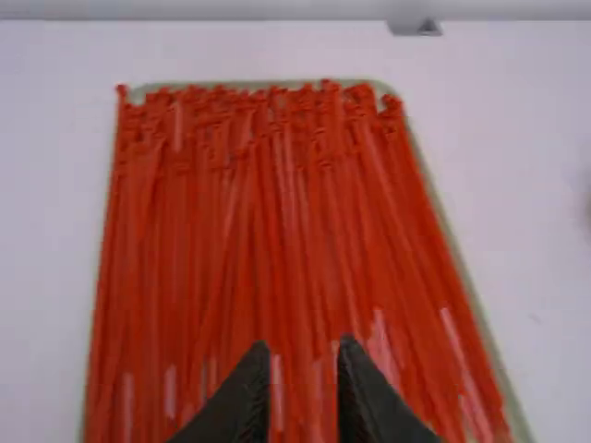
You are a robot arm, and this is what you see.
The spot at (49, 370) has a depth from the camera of 21.8 cm.
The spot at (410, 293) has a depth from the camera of 25.9 cm.
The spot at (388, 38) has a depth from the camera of 42.6 cm.
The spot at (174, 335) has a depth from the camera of 22.9 cm.
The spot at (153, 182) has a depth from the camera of 27.9 cm.
